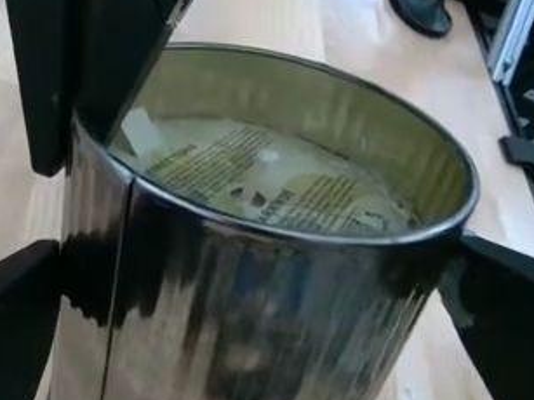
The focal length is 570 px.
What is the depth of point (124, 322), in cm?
9.1
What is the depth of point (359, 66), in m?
0.455
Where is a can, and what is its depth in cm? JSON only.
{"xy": [246, 300], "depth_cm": 8.1}
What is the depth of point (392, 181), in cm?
12.5
